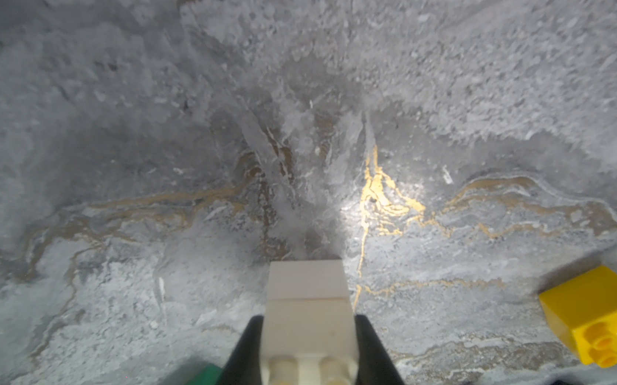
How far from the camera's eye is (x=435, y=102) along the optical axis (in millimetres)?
81

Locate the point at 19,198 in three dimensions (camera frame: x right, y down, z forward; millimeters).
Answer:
(-104, 2, 91)

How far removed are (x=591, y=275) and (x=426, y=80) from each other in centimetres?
12.5

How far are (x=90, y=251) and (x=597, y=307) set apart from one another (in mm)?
217

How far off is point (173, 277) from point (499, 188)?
0.139 metres

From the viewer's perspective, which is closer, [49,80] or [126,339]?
[49,80]

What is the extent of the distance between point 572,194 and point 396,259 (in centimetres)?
7.3

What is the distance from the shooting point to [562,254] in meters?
0.112

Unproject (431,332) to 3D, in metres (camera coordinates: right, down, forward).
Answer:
(0.066, 0.071, 0.132)

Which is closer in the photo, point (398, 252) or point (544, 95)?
point (544, 95)

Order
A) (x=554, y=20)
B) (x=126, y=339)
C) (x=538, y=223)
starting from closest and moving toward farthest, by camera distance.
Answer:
1. (x=554, y=20)
2. (x=538, y=223)
3. (x=126, y=339)

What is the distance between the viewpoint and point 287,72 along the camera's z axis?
7.6 cm

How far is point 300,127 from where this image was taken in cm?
8.4

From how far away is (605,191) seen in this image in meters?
0.098

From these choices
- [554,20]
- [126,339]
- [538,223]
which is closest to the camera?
[554,20]

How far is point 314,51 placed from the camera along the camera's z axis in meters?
0.074

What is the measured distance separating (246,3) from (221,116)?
3.0 centimetres

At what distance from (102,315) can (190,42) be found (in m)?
0.123

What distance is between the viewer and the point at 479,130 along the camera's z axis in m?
0.086

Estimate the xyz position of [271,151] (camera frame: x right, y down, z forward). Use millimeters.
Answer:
(-13, -13, 87)

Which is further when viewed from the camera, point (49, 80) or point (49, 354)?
point (49, 354)

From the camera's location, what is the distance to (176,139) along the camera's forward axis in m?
0.084

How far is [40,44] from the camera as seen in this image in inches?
2.81
